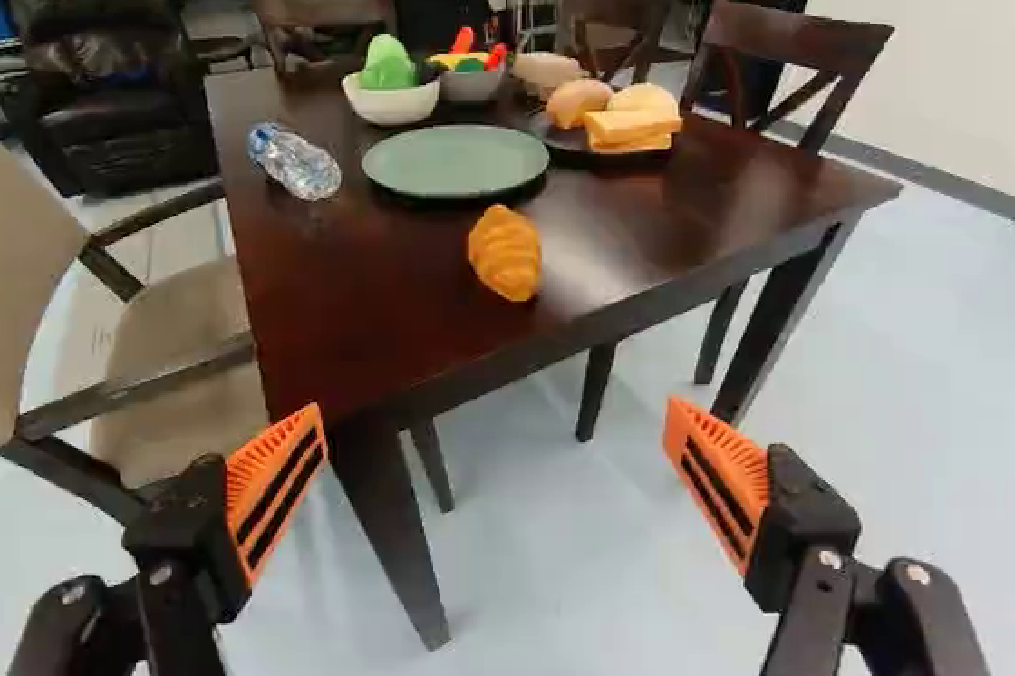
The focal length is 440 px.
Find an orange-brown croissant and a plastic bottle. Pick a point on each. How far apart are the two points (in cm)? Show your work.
Orange-brown croissant: pixel (506, 254), depth ≈ 37.6 cm
Plastic bottle: pixel (294, 162), depth ≈ 50.0 cm
Gap in the image plane ≈ 27.4 cm
Depth gap = 50.0 - 37.6 = 12.4 cm
Distance = √(gap in the image plane² + depth gap²) = √(27.4² + 12.4²) = 30.1 cm
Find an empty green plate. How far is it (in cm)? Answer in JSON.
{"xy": [457, 162], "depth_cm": 61.0}
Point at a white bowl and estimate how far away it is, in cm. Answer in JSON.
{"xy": [390, 100], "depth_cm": 69.8}
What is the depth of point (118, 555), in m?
0.863
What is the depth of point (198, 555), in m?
0.111
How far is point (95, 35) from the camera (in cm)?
216.5
